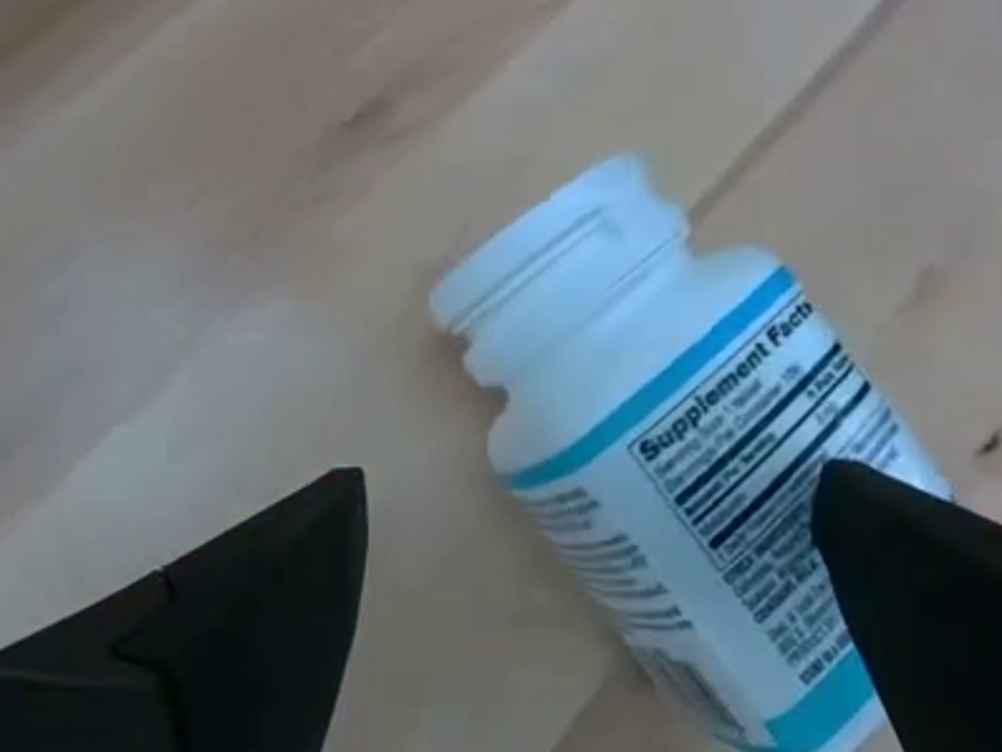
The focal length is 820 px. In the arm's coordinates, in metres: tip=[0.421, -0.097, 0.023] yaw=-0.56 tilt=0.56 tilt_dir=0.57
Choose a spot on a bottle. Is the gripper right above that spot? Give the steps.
Bottle: at (665, 357)
Spot straight below the gripper: (593, 504)
Error right in the image ≈ 0.006 m
Error up in the image ≈ 0.018 m
Image right, in the arm's axes = (cos(yaw), sin(yaw)) = (cos(-0.56), sin(-0.56)) = (0.847, -0.531)
Image up, in the arm's axes = (-sin(yaw), cos(yaw)) = (0.531, 0.847)
Move = error right × image right + error up × image up = 0.006 × (0.847, -0.531) + 0.018 × (0.531, 0.847) = (0.015, 0.012) m
New position = tip + move = (0.421, -0.097) + (0.015, 0.012) = (0.436, -0.085) m
Distance to move = √(0.015² + 0.012²) = 0.019 m
Lined up (within 0.02 m)? 0.019 < 0.02, so yes
